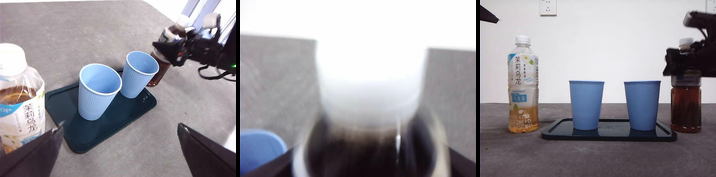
- the bottle at x=372, y=151 up/down from approach axis (gripper frame): Down 11.2 cm.
- the bottle at x=372, y=151 offset from the jaw tips along pointing direction: 12.6 cm.
